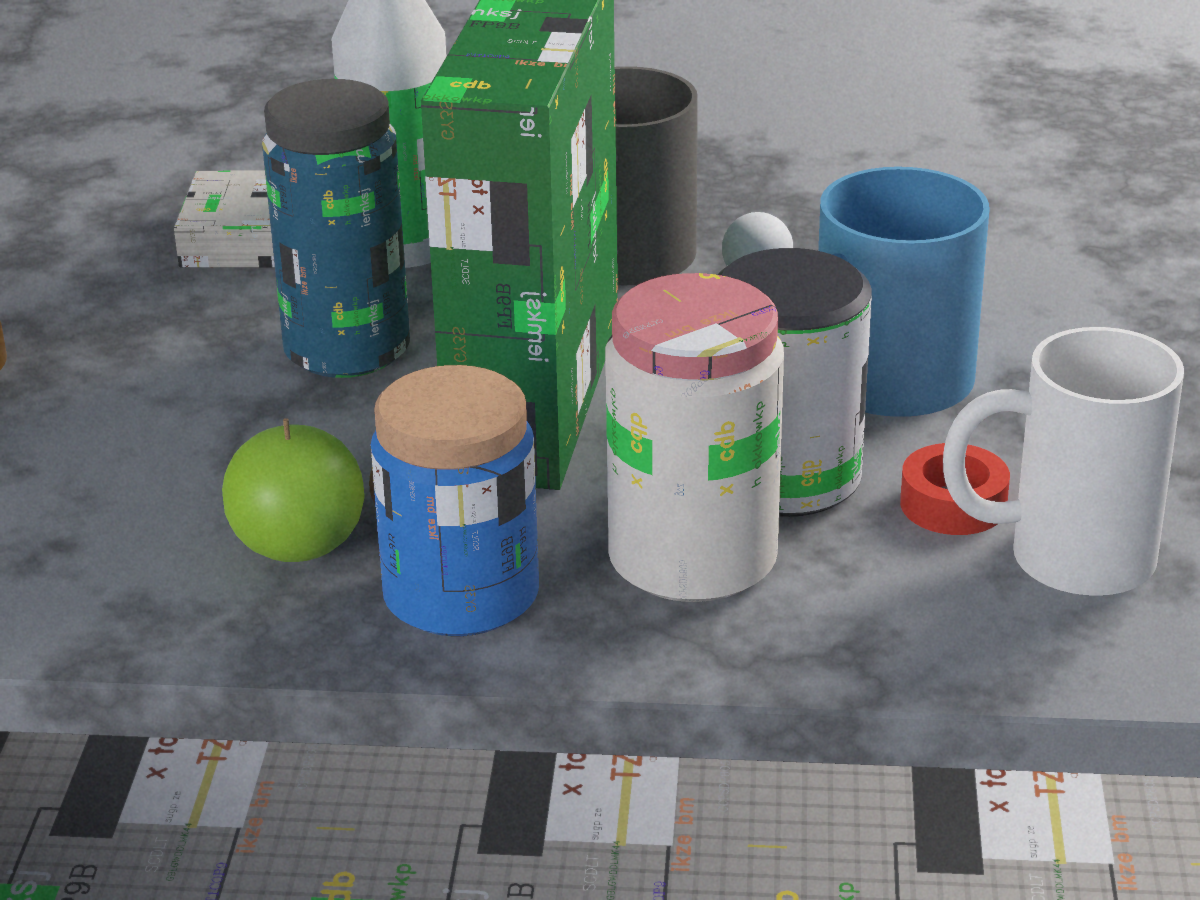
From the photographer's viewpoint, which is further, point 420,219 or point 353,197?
point 420,219

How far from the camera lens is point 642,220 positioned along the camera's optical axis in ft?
4.23

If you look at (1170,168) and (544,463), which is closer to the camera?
(544,463)

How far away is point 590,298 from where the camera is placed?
1.18 metres

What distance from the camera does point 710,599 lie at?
1057 millimetres

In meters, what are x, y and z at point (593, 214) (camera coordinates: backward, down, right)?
(-1.165, -0.117, -0.003)

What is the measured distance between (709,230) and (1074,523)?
389mm

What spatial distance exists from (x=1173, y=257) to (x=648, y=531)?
1.456ft

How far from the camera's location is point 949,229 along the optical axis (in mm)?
1210

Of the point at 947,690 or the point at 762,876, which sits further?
the point at 762,876

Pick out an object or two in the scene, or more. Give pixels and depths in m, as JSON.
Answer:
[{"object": "box", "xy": [527, 207], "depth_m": 1.057}]

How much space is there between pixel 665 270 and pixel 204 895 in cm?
99.4

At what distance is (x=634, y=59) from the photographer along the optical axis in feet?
5.16

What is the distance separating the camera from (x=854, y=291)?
107.6 centimetres

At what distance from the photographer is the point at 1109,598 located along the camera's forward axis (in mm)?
1059

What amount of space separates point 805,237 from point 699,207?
72mm

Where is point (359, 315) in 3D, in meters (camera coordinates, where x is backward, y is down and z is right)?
(-1.206, -0.069, -0.124)

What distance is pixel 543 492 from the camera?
3.733ft
